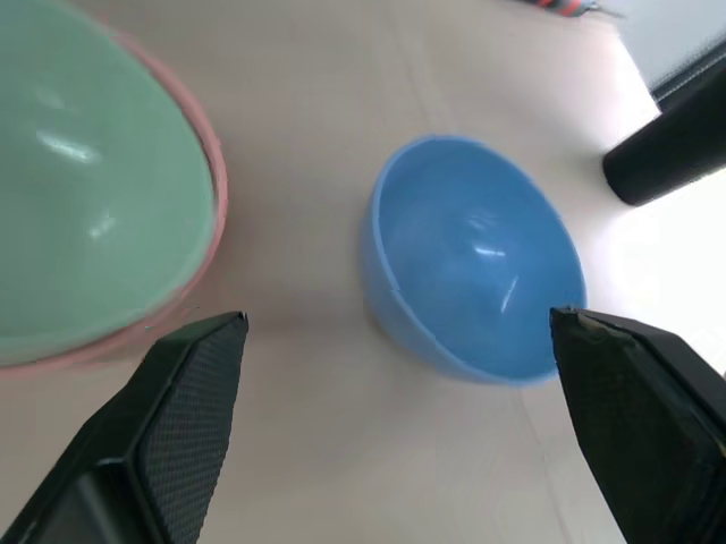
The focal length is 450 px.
camera range to the blue bowl at x=478, y=261: 0.28 meters.
distance from camera to the green bowl at x=81, y=205: 0.18 meters.
distance from camera to the point at x=551, y=266: 0.27 meters.
the point at x=469, y=256 distance from viewpoint: 0.28 meters.
the point at x=550, y=217 z distance from camera: 0.26 meters.
closer to camera (the point at x=686, y=523 vs the point at x=387, y=296): The point at x=686, y=523.
